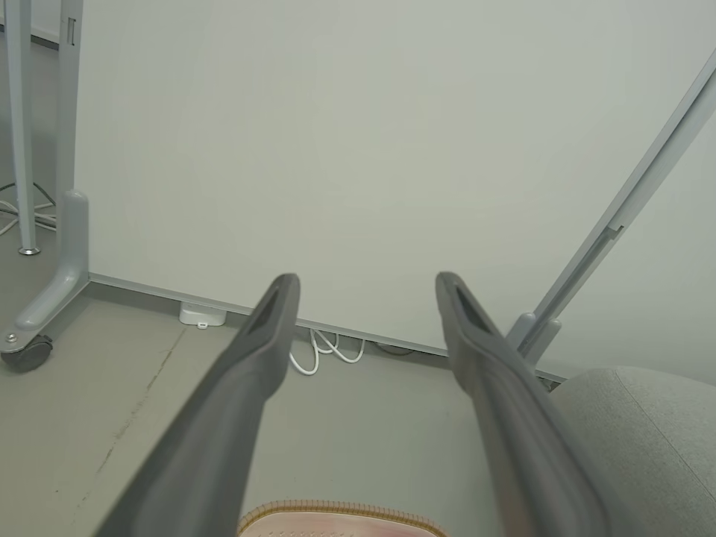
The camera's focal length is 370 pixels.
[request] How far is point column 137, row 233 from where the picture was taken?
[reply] 68.5 cm
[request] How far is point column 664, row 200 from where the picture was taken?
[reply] 70.2 cm
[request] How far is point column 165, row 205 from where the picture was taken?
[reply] 66.0 cm
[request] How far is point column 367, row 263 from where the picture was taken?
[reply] 74.5 cm
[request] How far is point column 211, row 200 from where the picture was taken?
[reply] 66.0 cm
